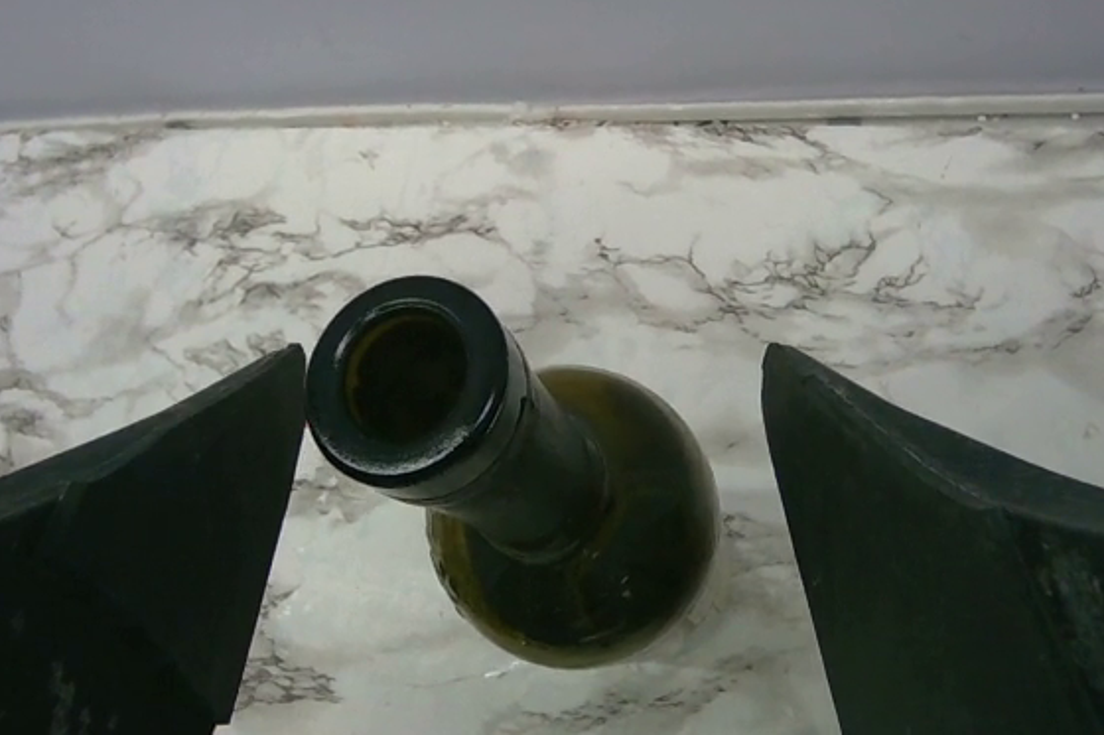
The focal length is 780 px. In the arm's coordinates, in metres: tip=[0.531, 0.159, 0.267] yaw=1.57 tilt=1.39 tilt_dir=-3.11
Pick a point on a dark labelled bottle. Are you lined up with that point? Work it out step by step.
Dark labelled bottle: at (566, 493)
Going straight down, the gripper lands at: (570, 426)
Error right in the image ≈ 0.005 m
Error up in the image ≈ -0.023 m
Image right, in the arm's axes = (cos(yaw), sin(yaw)) = (cos(1.57), sin(1.57)) = (0.001, 1.000)
Image up, in the arm's axes = (-sin(yaw), cos(yaw)) = (-1.000, 0.001)
Move = error right * image right + error up * image up = 0.005 * (0.001, 1.000) + (-0.023) * (-1.000, 0.001) = (0.023, 0.005) m
Goal = tip + move = (0.531, 0.159) + (0.023, 0.005) = (0.554, 0.164) m
Length of the move = sqrt(0.023^2 + 0.005^2) = 0.024 m
Lined up (within 0.02 m)? 0.024 >= 0.02, so no
